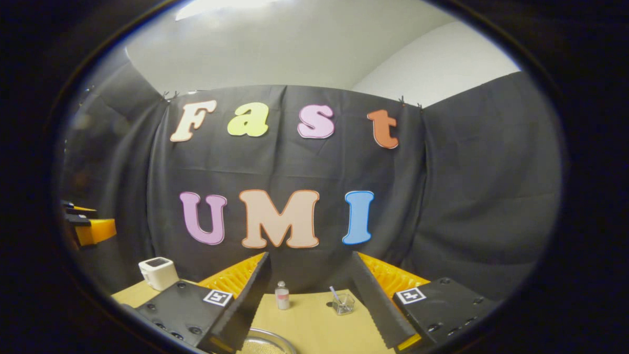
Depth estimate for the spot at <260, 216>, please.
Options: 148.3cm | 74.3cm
74.3cm
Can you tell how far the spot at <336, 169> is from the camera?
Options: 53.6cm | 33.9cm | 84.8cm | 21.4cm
84.8cm
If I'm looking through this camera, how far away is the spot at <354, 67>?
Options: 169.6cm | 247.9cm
169.6cm
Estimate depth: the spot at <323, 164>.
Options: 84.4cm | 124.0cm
84.4cm
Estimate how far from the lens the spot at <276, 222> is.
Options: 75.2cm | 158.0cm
75.2cm
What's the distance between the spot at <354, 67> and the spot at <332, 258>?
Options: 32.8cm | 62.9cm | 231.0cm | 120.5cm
231.0cm
